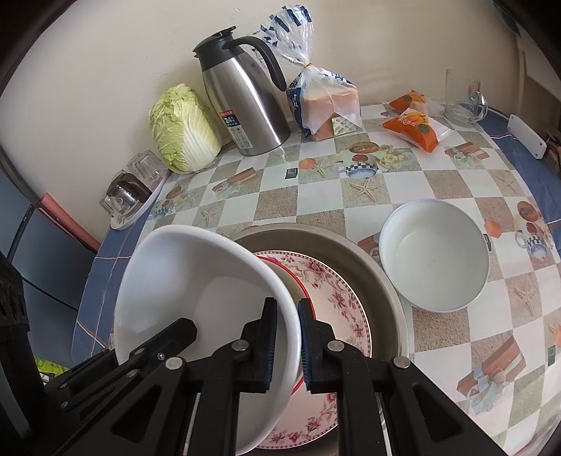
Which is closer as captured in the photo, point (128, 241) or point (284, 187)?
point (284, 187)

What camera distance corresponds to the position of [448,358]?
0.471ft

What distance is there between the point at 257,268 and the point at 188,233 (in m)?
0.037

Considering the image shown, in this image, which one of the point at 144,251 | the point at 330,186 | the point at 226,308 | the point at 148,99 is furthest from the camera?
the point at 148,99

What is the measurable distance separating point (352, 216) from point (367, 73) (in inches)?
15.01

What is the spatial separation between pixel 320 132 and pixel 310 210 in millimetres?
175

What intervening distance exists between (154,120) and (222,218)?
0.891 feet

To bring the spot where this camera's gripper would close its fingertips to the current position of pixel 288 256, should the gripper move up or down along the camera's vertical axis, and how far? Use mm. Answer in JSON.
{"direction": "up", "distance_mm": 28}

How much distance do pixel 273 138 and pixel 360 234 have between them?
11.00 inches

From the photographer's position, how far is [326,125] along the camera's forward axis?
339 mm

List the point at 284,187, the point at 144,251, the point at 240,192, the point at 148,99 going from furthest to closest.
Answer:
the point at 148,99 > the point at 240,192 > the point at 284,187 > the point at 144,251

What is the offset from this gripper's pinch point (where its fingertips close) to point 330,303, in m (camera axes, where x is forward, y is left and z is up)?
(0.052, -0.039, -0.012)

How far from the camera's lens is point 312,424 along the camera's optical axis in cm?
12.3

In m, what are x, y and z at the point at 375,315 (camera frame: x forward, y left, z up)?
(0.149, -0.070, -0.052)

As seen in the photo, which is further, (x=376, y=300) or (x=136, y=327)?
(x=376, y=300)

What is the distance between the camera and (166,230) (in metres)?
0.093

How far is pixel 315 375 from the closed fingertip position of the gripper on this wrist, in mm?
64

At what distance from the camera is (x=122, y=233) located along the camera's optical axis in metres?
0.483

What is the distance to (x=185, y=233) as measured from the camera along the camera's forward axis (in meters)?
0.091

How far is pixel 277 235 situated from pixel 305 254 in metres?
0.034

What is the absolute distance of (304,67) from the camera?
27.3cm

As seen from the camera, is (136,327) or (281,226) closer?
(136,327)

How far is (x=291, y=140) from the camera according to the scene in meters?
0.409

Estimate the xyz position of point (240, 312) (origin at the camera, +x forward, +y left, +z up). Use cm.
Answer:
(13.3, 2.8, -4.2)

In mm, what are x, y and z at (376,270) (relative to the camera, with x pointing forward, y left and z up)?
(161, -74, -19)

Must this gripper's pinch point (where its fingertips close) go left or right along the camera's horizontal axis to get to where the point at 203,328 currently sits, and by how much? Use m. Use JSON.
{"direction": "left", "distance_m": 0.058}

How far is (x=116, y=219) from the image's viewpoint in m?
0.530
